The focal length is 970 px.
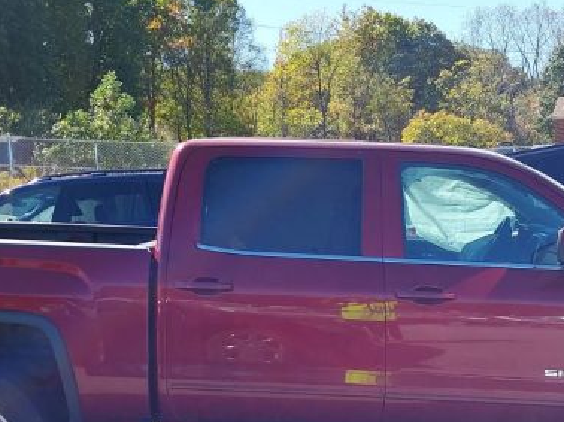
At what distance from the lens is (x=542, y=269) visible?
4855 millimetres

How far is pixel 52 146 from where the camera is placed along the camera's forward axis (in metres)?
29.3

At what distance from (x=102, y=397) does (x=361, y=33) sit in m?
52.2

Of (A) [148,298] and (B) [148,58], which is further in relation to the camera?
(B) [148,58]

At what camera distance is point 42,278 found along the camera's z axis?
5.04m

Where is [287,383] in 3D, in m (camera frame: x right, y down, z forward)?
(0.03, 0.88, 4.90)

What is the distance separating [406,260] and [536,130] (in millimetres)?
62160

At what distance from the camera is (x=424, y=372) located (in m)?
4.82

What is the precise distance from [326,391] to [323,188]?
1.07 metres

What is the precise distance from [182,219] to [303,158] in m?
0.73

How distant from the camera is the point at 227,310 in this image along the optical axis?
4.91 meters

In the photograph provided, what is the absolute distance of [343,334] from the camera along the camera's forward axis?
4854 millimetres

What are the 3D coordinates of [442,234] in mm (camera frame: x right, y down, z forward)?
(855, 127, 5119)

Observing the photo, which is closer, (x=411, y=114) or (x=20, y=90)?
(x=20, y=90)

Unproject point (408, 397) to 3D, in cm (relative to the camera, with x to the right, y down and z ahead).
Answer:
(64, 95, 484)

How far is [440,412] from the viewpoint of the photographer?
15.9ft

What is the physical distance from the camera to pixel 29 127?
40.2 meters

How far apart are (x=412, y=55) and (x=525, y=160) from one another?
2552 inches

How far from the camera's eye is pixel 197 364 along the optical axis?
495cm

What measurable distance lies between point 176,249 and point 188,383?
2.27ft

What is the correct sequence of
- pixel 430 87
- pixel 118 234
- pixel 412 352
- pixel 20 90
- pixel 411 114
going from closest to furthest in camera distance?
pixel 412 352
pixel 118 234
pixel 20 90
pixel 411 114
pixel 430 87

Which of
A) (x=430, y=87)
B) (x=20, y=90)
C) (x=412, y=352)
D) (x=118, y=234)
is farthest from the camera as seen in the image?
(x=430, y=87)
